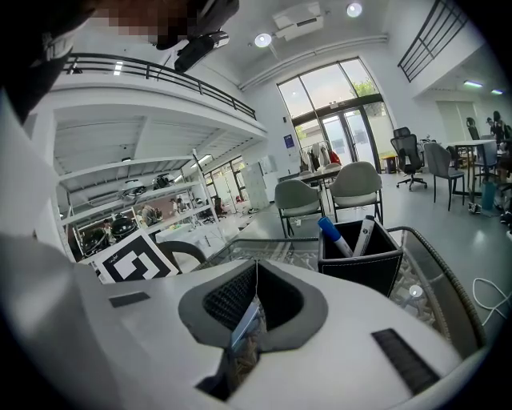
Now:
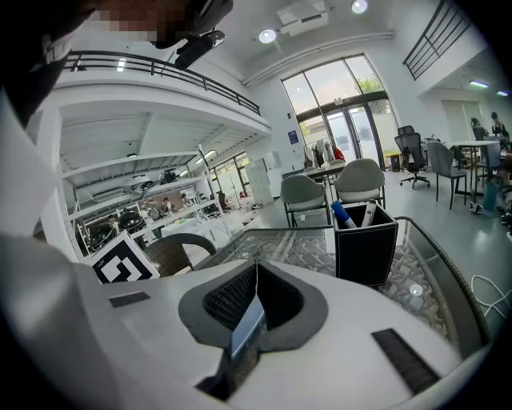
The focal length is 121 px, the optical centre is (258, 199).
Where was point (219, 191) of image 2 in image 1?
[215, 196]
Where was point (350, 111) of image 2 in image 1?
[346, 114]
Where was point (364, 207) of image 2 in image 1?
[359, 223]
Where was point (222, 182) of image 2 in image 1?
[218, 187]
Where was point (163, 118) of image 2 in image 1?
[158, 122]
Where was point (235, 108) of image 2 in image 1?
[231, 112]
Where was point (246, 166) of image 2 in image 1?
[242, 170]
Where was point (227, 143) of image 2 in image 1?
[223, 147]
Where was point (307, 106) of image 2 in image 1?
[303, 109]
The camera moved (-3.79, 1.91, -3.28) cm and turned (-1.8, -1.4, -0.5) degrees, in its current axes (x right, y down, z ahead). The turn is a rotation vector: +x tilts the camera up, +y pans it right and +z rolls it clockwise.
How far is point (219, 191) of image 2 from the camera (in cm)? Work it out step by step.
Match in image 1: (215, 196)
Lens distortion: small
Without the rotation = (215, 196) rotated by (1.8, 1.4, 0.5) degrees = (218, 192)
Disparity in x = 218 - 219 = -1 px, too small to triangulate
Depth: about 610.6 cm
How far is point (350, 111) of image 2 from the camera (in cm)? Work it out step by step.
Match in image 1: (346, 114)
Lens distortion: too large to triangulate
Depth: about 307.8 cm
